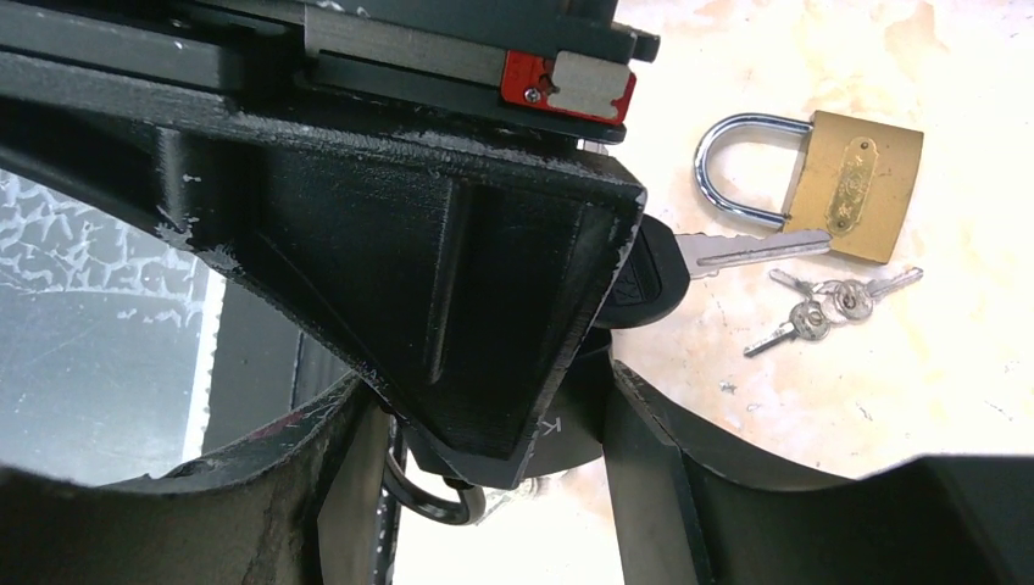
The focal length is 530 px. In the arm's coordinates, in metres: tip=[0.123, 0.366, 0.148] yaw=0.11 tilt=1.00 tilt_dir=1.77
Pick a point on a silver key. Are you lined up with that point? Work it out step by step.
Silver key: pixel (806, 328)
Going straight down, the gripper lands at: (503, 368)
Offset right in the picture ≈ 0.132 m
Offset up in the picture ≈ 0.019 m
Picture right, in the arm's axes = (cos(yaw), sin(yaw)) = (cos(0.11), sin(0.11)) = (0.994, 0.110)
Picture up, in the arm's axes = (-sin(yaw), cos(yaw)) = (-0.110, 0.994)
Move = offset right × picture right + offset up × picture up = 0.132 × (0.994, 0.110) + 0.019 × (-0.110, 0.994) = (0.129, 0.033) m
Target = tip + move = (0.123, 0.366) + (0.129, 0.033) = (0.252, 0.399) m
Distance to move = √(0.129² + 0.033²) = 0.133 m
Lined up (within 0.02 m)? 0.133 ≥ 0.02, so no
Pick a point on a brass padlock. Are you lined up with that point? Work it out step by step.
Brass padlock: pixel (849, 198)
Going straight down, the gripper lands at: (503, 368)
Offset right in the picture ≈ 0.149 m
Offset up in the picture ≈ 0.080 m
Picture right, in the arm's axes = (cos(yaw), sin(yaw)) = (cos(0.11), sin(0.11)) = (0.994, 0.110)
Picture up, in the arm's axes = (-sin(yaw), cos(yaw)) = (-0.110, 0.994)
Move = offset right × picture right + offset up × picture up = 0.149 × (0.994, 0.110) + 0.080 × (-0.110, 0.994) = (0.139, 0.096) m
Target = tip + move = (0.123, 0.366) + (0.139, 0.096) = (0.262, 0.462) m
Distance to move = √(0.139² + 0.096²) = 0.169 m
Lined up (within 0.02 m)? 0.169 ≥ 0.02, so no
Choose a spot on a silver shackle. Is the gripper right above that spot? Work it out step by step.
Silver shackle: pixel (759, 121)
Going straight down, the gripper lands at: (503, 368)
Offset right in the picture ≈ 0.112 m
Offset up in the picture ≈ 0.124 m
Picture right, in the arm's axes = (cos(yaw), sin(yaw)) = (cos(0.11), sin(0.11)) = (0.994, 0.110)
Picture up, in the arm's axes = (-sin(yaw), cos(yaw)) = (-0.110, 0.994)
Move = offset right × picture right + offset up × picture up = 0.112 × (0.994, 0.110) + 0.124 × (-0.110, 0.994) = (0.098, 0.136) m
Target = tip + move = (0.123, 0.366) + (0.098, 0.136) = (0.221, 0.502) m
Distance to move = √(0.098² + 0.136²) = 0.168 m
Lined up (within 0.02 m)? 0.168 ≥ 0.02, so no
